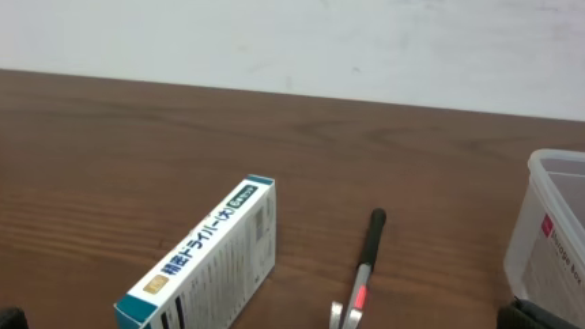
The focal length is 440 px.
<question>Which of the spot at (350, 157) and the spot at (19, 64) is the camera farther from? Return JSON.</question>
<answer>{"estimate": "spot at (19, 64)"}</answer>
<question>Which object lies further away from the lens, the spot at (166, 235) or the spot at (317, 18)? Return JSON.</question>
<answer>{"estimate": "spot at (317, 18)"}</answer>
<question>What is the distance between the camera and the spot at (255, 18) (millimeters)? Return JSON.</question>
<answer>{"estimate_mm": 565}</answer>
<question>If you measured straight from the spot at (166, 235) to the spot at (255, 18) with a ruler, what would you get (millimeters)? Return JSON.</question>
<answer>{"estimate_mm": 324}</answer>
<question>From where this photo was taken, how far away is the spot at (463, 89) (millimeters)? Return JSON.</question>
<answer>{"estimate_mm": 587}</answer>
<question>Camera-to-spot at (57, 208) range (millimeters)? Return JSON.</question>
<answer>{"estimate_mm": 382}</answer>
